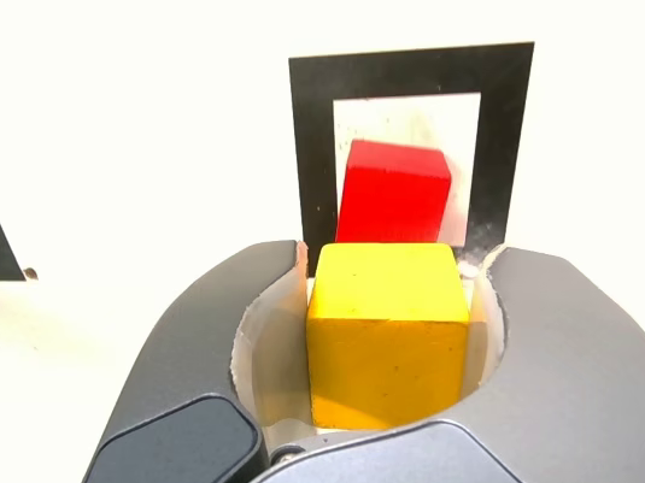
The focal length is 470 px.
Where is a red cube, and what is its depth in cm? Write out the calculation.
Position in the image: (396, 183)
Opposite edges: (344, 190), (446, 202)
Span in the image = √((446 − 344)² + (202 − 190)²) = 103 px
Real span ≈ 3.9 cm
Depth = focal length × real span / span in the image = 470 × 3.9 / 103 = 17.8 cm
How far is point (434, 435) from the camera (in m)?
0.060
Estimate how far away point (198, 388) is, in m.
0.076
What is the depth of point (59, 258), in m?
0.267
